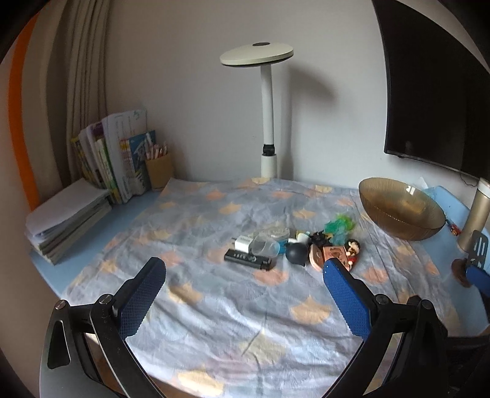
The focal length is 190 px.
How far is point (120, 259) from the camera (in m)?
0.321
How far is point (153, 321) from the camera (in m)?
0.211
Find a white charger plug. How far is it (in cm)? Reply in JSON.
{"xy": [243, 243], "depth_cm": 33.0}
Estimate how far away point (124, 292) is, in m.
0.067
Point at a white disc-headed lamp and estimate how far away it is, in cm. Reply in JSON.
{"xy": [266, 104], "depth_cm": 43.8}
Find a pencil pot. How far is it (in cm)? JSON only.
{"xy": [159, 171], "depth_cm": 59.9}
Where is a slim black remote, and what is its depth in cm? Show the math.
Pixel: (248, 259)
Edge pixels: (224, 254), (271, 265)
Apparent size = √((271 - 224)² + (265 - 254)²) = 48 px
Physical size ≈ 8.4 cm
Distance from the camera = focal length × physical size / apparent size = 190 × 8.4 / 48 = 33.2 cm
